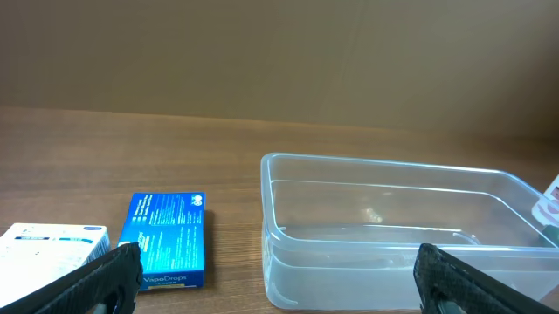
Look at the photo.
**Question:** Horizontally speaking, would a leftward step take the gripper toward the white box located at (48, 251)?
[A] Yes
[B] No
**Answer:** [A] Yes

**Question:** Toward which side of the frame must the white box located at (48, 251) be moved to get to the blue box located at (168, 239)? Choose left or right.
[A] left
[B] right
**Answer:** [B] right

**Question:** Does moving the gripper forward 68 mm result in the fingertips passing the blue box located at (168, 239)?
[A] No
[B] Yes
**Answer:** [A] No

**Question:** Does forward motion of 70 mm put the gripper's fingertips on the far side of the point level with the white box located at (48, 251)?
[A] No
[B] Yes
**Answer:** [A] No

